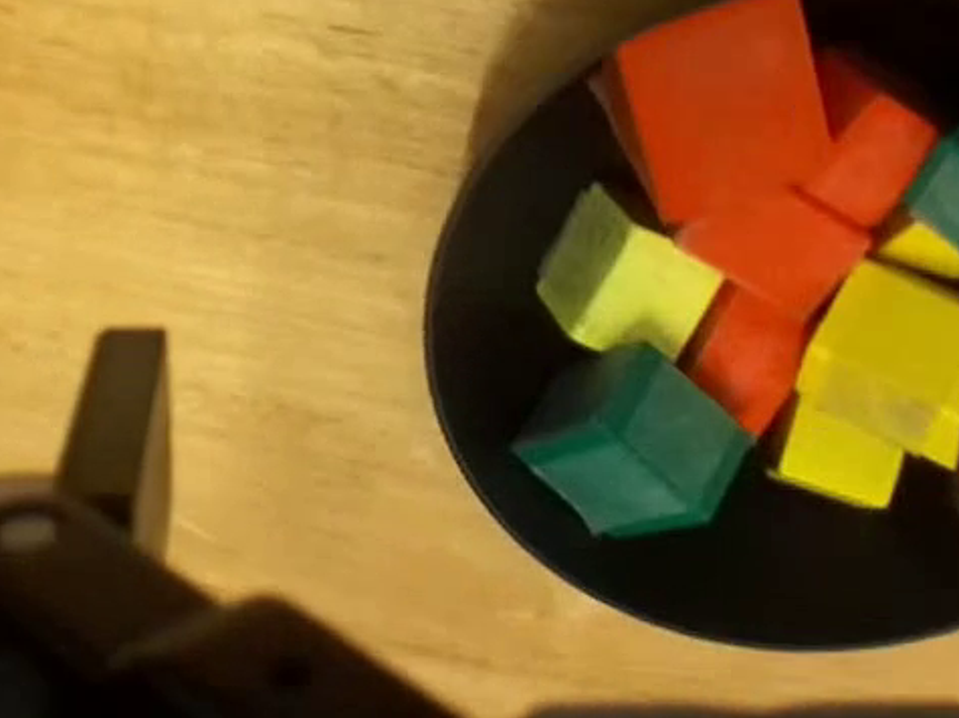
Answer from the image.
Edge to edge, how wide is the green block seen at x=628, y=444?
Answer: 51 millimeters
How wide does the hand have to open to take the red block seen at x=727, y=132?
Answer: Somewhere near 41 millimeters.
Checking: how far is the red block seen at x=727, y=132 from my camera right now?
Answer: I'd estimate 325 millimeters.
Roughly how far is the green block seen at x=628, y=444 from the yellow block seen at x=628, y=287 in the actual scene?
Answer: Around 40 millimeters.
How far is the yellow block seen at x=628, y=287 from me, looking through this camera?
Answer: Maybe 359 millimeters.
